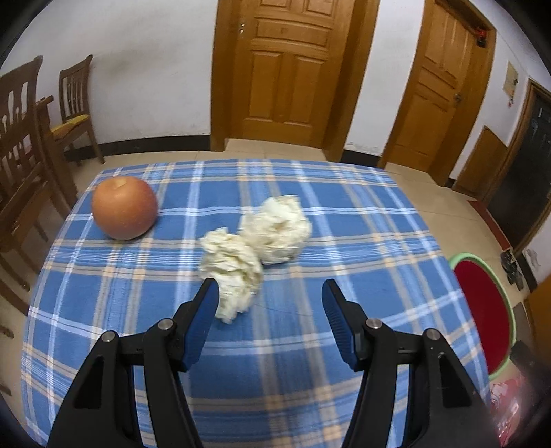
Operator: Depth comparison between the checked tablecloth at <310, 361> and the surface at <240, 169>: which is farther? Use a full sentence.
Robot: Measured from the camera, the farther of the checked tablecloth at <310, 361> and the surface at <240, 169> is the surface at <240, 169>.
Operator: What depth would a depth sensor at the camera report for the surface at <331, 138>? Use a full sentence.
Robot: The camera is separated from the surface at <331, 138> by 1.47 metres.
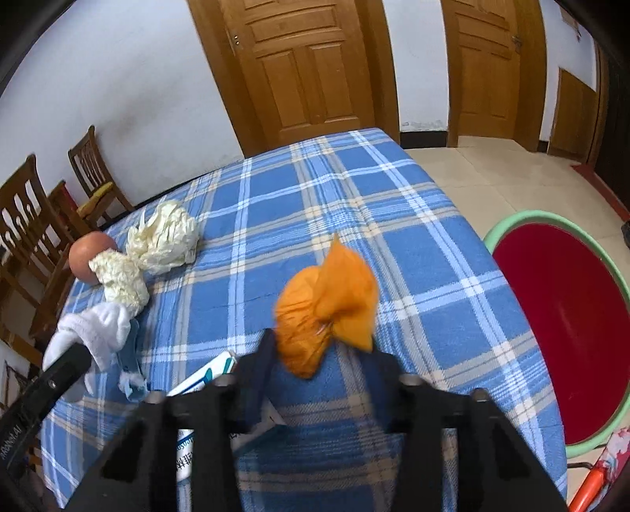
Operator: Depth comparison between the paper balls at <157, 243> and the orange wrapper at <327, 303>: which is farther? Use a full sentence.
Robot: Measured from the camera, the farther of the paper balls at <157, 243> and the orange wrapper at <327, 303> is the paper balls.
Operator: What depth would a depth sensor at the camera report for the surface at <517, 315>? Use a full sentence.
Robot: The camera is separated from the surface at <517, 315> by 0.11 metres.
